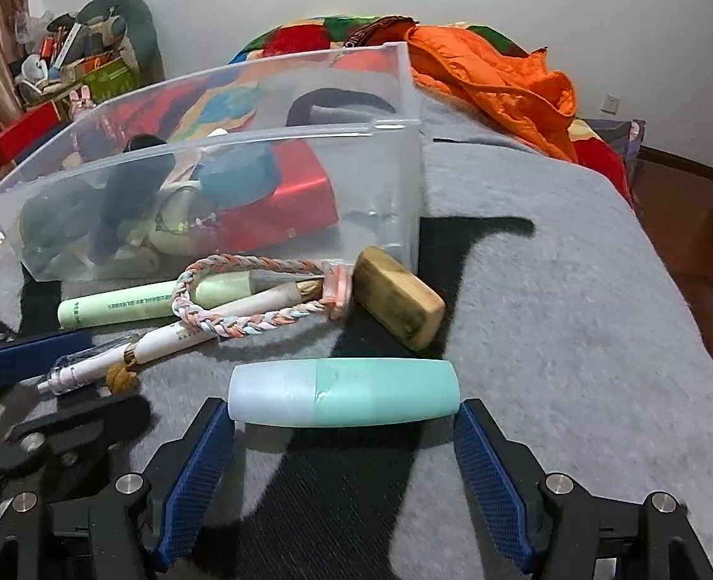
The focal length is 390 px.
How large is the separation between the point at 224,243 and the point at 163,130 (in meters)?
0.189

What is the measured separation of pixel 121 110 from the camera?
0.261 m

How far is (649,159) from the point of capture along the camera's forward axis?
5.141ft

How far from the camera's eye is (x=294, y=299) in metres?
0.154

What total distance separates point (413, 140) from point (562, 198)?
0.145 metres

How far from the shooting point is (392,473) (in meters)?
0.112

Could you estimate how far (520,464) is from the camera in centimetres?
7.9

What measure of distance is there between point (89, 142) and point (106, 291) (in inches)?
6.12

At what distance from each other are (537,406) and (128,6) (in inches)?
83.16

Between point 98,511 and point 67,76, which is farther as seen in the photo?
point 67,76

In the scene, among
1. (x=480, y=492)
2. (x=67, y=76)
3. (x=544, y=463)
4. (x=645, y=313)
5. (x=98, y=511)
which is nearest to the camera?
(x=98, y=511)

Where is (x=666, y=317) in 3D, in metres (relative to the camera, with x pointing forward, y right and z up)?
(0.146, 0.153, -0.011)

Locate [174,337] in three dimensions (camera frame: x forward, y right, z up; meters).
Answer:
(0.145, -0.074, -0.019)

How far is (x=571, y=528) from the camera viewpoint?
0.057 metres

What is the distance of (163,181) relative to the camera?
137mm

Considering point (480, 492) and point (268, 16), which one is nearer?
point (480, 492)

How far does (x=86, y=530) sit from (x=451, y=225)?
0.191 m

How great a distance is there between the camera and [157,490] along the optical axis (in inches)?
2.65

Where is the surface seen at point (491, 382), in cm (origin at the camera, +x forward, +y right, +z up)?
(13.4, 5.0, -3.3)

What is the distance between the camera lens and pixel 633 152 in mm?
1235

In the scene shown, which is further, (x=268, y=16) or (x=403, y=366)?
(x=268, y=16)

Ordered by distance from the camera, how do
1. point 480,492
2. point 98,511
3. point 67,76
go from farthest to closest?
1. point 67,76
2. point 480,492
3. point 98,511

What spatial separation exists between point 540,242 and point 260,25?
5.918 ft
